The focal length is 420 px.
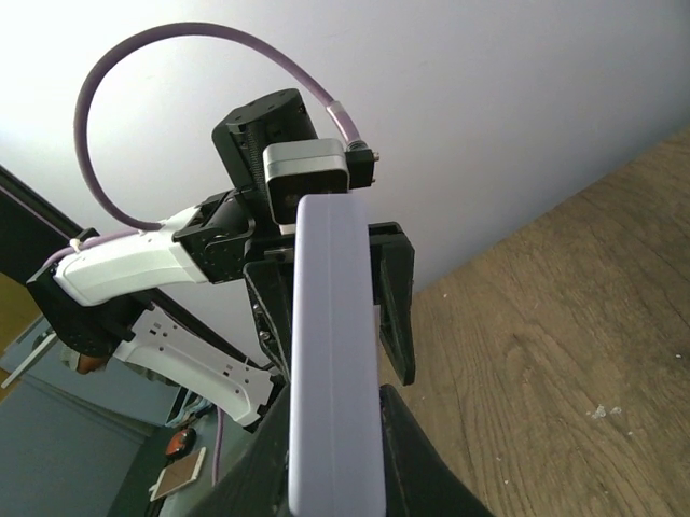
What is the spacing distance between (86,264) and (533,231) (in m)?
0.614

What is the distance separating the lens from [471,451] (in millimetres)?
477

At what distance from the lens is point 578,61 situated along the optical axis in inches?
24.45

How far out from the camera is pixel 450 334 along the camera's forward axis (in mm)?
636

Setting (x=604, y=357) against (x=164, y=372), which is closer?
(x=604, y=357)

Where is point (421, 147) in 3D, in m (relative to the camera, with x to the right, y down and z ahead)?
(0.130, -0.185, 0.698)

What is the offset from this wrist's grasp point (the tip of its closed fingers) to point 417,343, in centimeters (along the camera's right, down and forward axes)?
(11.8, 10.1, 57.9)

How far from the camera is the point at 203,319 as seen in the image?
2.979 feet

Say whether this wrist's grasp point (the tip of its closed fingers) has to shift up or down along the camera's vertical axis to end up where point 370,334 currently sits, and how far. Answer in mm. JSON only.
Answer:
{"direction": "up", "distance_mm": 22}

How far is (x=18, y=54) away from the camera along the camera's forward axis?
635mm

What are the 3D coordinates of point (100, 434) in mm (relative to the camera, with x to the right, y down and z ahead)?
(-1882, 1370, 3235)

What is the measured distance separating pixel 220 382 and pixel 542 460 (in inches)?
14.91

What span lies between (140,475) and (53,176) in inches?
118.80

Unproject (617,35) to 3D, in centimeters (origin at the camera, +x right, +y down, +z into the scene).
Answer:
(39.6, -32.3, 60.0)

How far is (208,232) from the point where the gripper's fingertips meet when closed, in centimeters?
27.7

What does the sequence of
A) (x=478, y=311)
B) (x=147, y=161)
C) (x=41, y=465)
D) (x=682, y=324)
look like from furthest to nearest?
(x=41, y=465), (x=147, y=161), (x=478, y=311), (x=682, y=324)

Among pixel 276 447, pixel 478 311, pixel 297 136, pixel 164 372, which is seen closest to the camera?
pixel 276 447

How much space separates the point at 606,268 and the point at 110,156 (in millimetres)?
776

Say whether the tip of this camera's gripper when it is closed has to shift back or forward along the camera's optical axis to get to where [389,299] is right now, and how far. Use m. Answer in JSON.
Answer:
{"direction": "forward", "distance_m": 0.135}

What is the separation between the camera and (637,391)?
40.0 cm

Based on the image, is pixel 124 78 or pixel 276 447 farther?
pixel 124 78

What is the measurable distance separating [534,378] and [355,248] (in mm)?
488

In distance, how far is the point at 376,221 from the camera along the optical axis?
77.5 cm

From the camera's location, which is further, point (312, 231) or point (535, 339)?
point (535, 339)

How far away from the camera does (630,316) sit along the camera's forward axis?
0.458 meters

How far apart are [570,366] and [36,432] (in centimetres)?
366.0

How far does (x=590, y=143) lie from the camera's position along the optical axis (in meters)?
0.683
